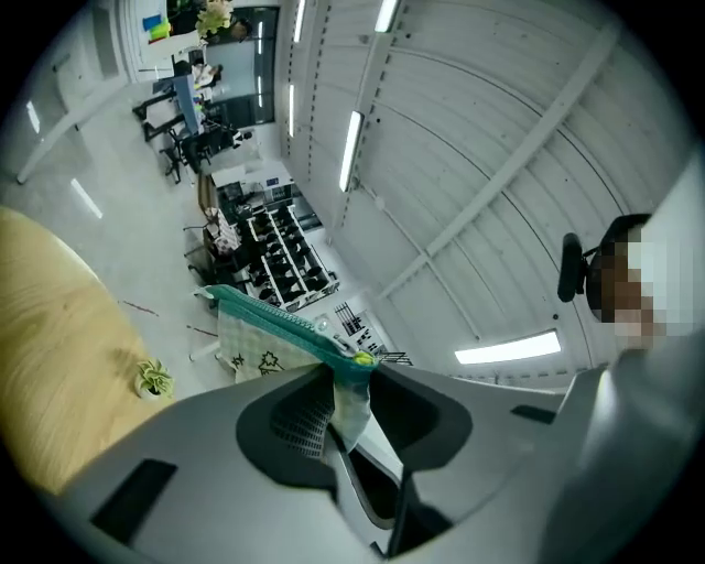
Q: How far is the surface at x=403, y=213 located from the surface at x=464, y=251?
A: 99 cm
Q: Checking: how far is the surface at x=365, y=143 from my camera right now?
A: 210 cm
Q: the surface at x=497, y=230 or the surface at x=419, y=229 nearer to camera
A: the surface at x=497, y=230
Q: Check which of the surface at x=464, y=251 and the surface at x=358, y=240 is farther from the camera.
A: the surface at x=358, y=240
